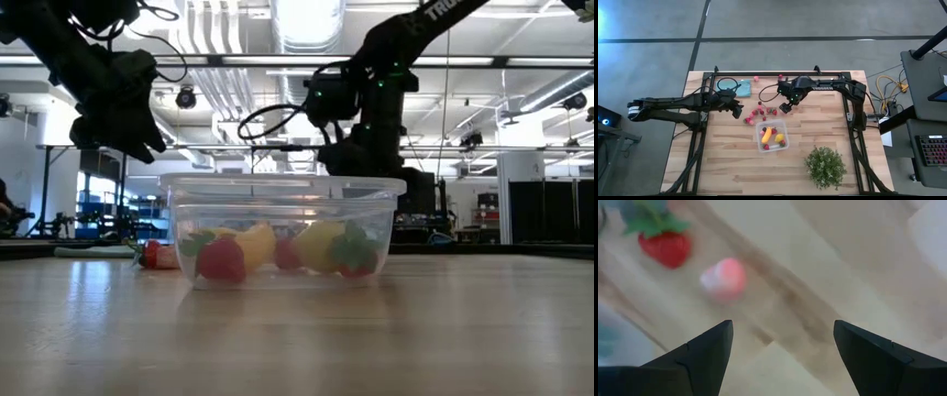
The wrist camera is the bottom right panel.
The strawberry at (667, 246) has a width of 3.1 centimetres.
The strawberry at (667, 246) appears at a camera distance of 12.2 centimetres.
